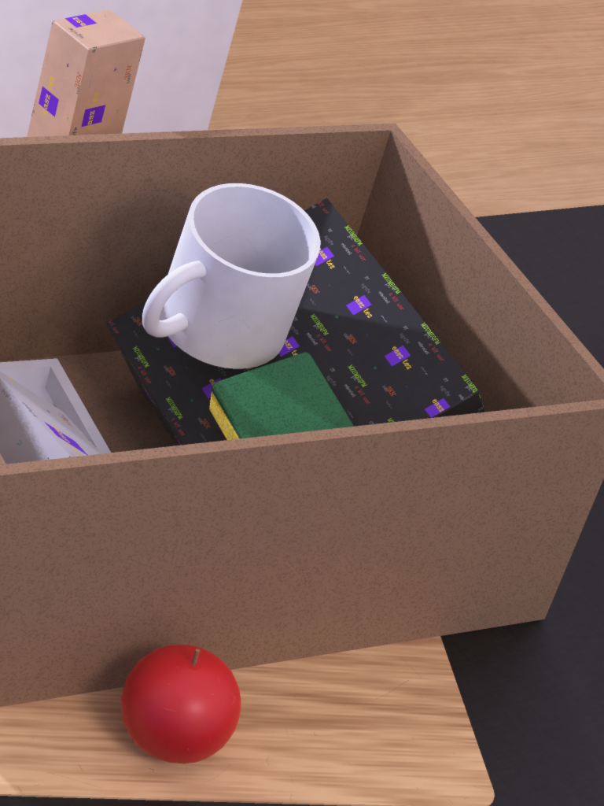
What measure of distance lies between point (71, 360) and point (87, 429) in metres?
0.100

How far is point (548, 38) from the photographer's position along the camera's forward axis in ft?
14.332

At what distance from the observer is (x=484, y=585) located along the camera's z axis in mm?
1475

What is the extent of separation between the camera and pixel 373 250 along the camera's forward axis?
1.648 meters

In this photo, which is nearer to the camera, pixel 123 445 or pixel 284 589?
pixel 284 589

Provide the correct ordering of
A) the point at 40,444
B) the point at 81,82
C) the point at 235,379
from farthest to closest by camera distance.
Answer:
the point at 81,82 > the point at 235,379 > the point at 40,444

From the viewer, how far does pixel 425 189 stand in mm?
1585

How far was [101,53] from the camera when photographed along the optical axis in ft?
5.075

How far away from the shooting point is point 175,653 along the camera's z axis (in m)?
1.327

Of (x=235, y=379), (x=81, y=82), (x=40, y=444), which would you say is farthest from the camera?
(x=81, y=82)

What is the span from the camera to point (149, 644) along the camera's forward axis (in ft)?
4.490

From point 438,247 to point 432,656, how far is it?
0.895 ft

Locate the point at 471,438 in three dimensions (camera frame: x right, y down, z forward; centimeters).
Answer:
(9.5, 2.0, 138.1)

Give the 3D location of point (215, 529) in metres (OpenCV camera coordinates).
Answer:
(-0.047, 0.068, 1.332)

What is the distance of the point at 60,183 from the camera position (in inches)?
59.75

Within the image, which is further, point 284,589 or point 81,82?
point 81,82

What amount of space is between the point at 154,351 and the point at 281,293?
0.125 m

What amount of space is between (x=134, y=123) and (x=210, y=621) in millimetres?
2097

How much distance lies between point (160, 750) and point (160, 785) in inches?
0.92

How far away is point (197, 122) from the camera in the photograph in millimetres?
3464

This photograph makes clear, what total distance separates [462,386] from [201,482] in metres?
0.213

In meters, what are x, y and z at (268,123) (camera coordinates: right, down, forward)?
(-0.053, -0.440, 3.875)

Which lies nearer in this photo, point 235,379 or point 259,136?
point 235,379
